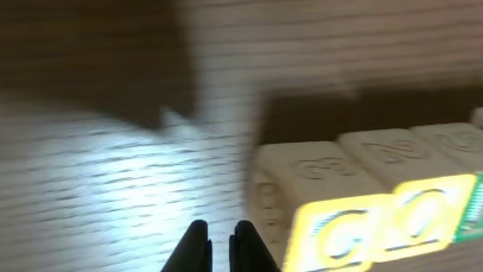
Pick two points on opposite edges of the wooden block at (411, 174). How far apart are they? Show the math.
True size ≈ 4.0 cm
Opposite edges: (398, 129), (434, 250)
Size in the image = √((434 − 398)² + (250 − 129)²) = 126 px
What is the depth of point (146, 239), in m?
0.126
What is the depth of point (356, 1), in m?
0.113
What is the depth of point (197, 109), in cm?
11.2
